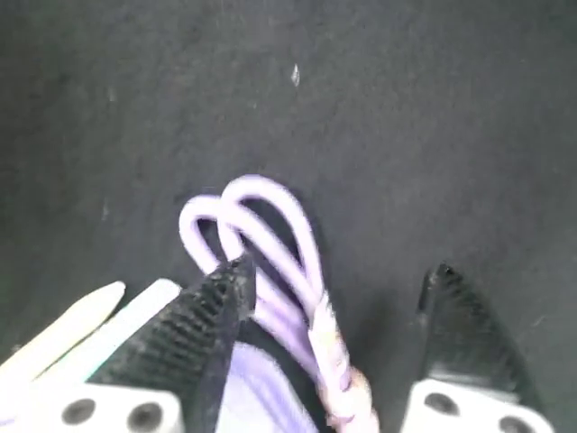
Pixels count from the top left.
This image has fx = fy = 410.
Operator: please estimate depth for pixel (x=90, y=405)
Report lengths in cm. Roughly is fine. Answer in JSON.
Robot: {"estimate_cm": 7}
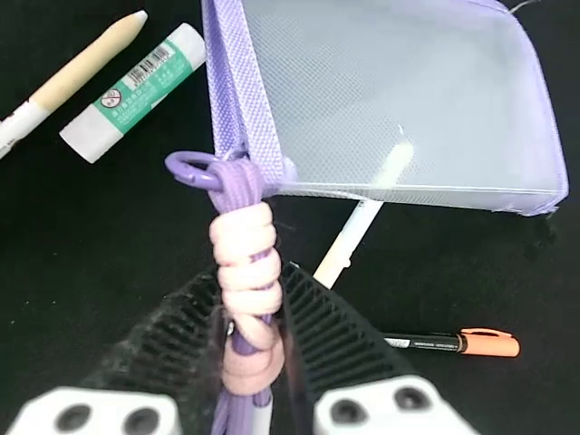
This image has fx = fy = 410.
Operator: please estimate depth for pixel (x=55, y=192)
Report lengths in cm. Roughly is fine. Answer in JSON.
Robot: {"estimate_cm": 21}
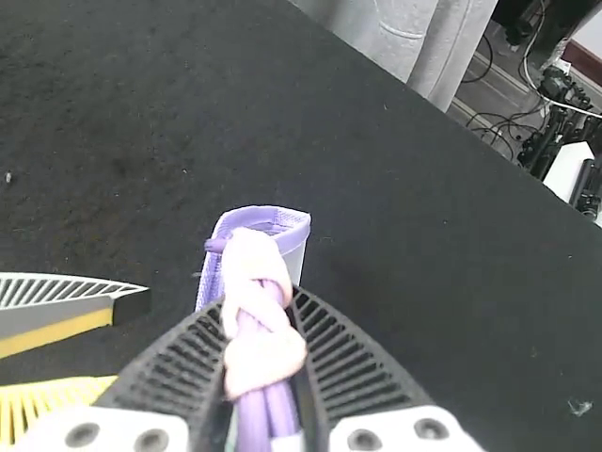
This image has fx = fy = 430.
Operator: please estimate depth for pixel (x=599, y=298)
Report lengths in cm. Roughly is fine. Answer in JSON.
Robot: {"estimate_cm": 40}
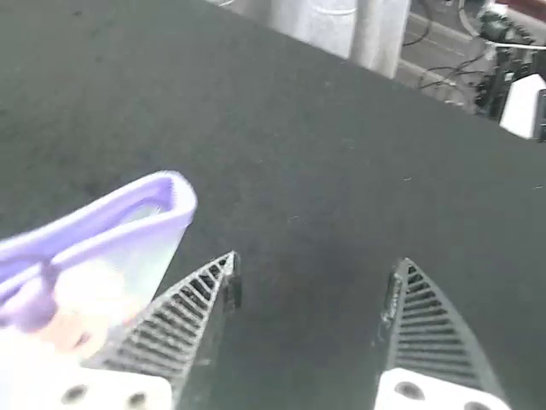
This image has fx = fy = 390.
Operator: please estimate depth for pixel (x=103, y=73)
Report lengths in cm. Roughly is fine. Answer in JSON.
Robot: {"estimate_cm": 39}
